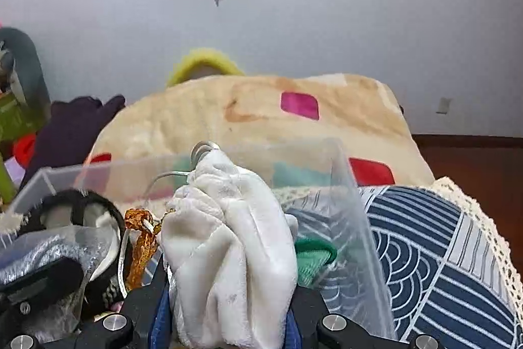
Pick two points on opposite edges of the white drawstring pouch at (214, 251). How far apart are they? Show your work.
True size ~ 4.4 cm
Edges: (160, 242), (296, 266)
Size in pixels = sqrt((296 - 160)**2 + (266 - 242)**2) = 138 px
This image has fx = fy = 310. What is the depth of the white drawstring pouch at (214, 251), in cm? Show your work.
Depth = focal length * true size / size in pixels = 310 * 4.4 / 138 = 9.9 cm
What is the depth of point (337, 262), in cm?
20.1
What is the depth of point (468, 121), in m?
1.361
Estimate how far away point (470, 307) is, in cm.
13.7
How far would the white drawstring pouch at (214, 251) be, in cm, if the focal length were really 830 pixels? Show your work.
Depth = focal length * true size / size in pixels = 830 * 4.4 / 138 = 26.5 cm
